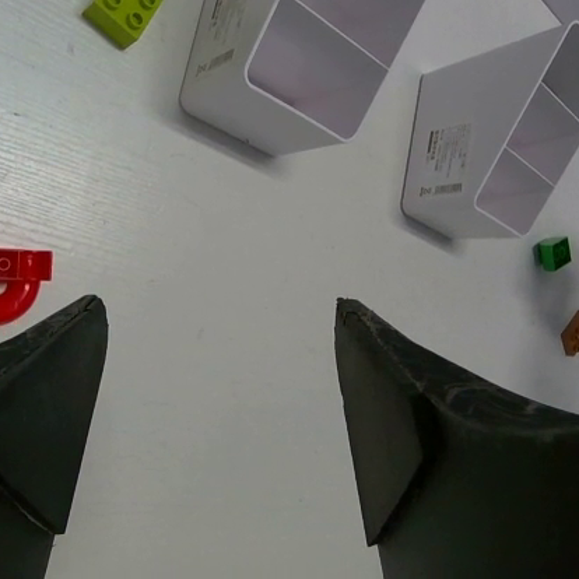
Operator: Is the gripper situated to the left of the label? Return a boolean.
Robot: True
Operator: For alignment with the gripper, which side of the frame should the small green plastic brick near <123, 11> be shifted toward?
Robot: Right.
Operator: Along the camera's depth axis, is the small green plastic brick near <123, 11> farther or closer than the label?
Robot: Closer.
Operator: Down or up in the picture: which way must the small green plastic brick near <123, 11> go to end up at the label?
Robot: Down.
